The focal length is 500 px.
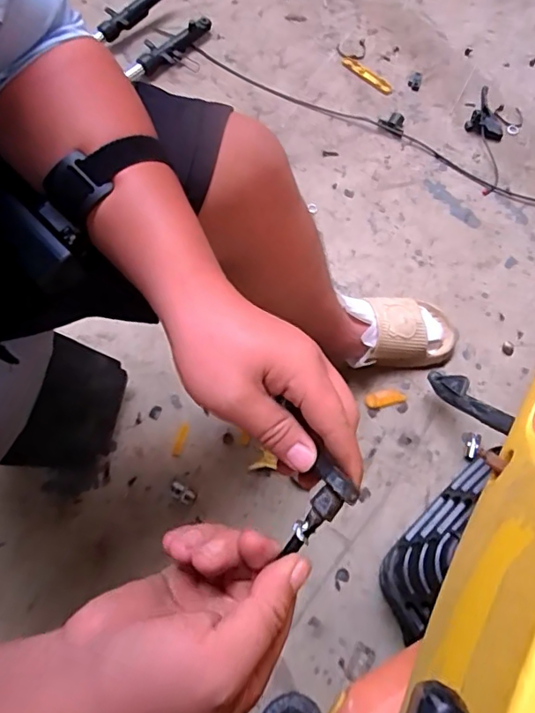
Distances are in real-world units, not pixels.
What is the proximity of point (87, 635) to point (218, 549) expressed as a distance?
0.07 meters

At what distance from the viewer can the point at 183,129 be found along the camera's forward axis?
1.282 feet

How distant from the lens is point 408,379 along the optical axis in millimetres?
869

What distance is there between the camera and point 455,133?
1021mm

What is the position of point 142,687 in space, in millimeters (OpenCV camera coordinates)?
(-51, 137, 255)

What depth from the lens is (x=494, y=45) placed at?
1.07 m

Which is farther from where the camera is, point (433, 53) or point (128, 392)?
point (433, 53)

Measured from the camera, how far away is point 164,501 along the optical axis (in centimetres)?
85.9

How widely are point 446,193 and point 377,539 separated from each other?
0.66m

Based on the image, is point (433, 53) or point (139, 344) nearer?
point (139, 344)

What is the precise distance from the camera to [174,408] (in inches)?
35.10

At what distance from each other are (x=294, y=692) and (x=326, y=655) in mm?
57

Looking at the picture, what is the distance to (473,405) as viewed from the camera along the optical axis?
0.74m

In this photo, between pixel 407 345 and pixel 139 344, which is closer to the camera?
pixel 407 345

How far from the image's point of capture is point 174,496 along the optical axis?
0.86m

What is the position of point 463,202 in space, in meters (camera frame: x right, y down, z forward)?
(0.408, -0.319, 0.959)

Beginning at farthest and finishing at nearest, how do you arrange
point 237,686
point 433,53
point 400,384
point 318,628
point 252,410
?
point 433,53
point 400,384
point 318,628
point 252,410
point 237,686

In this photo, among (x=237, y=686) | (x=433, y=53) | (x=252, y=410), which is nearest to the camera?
(x=237, y=686)

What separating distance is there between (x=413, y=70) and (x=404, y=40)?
0.385 feet

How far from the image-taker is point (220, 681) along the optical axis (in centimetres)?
25.2

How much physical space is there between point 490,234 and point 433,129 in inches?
11.61

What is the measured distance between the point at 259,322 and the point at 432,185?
2.733 ft

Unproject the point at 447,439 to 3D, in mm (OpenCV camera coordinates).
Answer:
(299, 131, 837)
